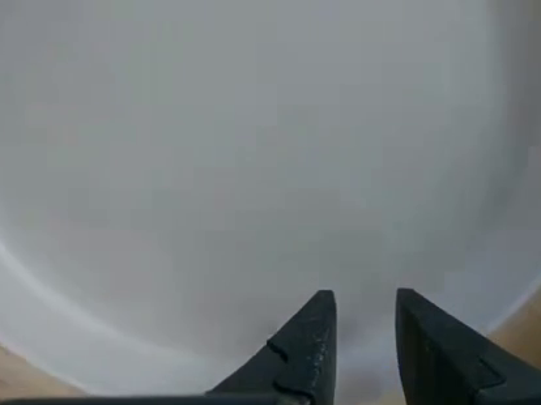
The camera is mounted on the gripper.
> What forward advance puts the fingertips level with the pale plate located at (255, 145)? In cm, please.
3.2 cm.
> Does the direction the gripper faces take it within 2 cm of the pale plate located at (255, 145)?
No.
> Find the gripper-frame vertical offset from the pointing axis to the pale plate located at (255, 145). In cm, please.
Up by 3.7 cm.
